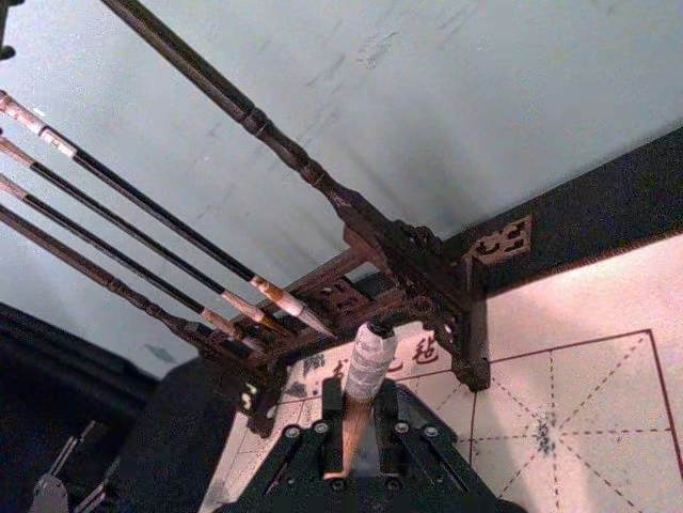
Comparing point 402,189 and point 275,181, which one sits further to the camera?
point 275,181

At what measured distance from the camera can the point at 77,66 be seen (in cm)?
36.0

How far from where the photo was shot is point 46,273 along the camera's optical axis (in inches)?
27.65

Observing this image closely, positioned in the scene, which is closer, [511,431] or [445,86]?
[511,431]

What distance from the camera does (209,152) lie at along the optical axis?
396 mm

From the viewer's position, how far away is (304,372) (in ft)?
1.448

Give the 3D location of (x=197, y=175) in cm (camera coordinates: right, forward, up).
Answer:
(-14.3, 42.5, 8.2)

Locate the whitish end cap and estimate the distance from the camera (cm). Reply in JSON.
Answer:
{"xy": [369, 361], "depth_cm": 14.5}

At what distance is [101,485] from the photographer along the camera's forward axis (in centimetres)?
37.3

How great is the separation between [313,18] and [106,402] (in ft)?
3.011

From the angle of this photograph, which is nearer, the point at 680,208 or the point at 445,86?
the point at 680,208

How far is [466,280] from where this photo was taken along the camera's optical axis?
29.9 cm

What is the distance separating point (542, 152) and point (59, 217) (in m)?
0.360

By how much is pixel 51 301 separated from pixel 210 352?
1.845 ft

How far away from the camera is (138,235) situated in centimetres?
30.0

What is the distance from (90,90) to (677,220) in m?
0.457

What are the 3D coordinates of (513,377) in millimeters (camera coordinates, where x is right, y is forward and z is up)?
(104, 248, -72)

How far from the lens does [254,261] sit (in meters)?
0.513
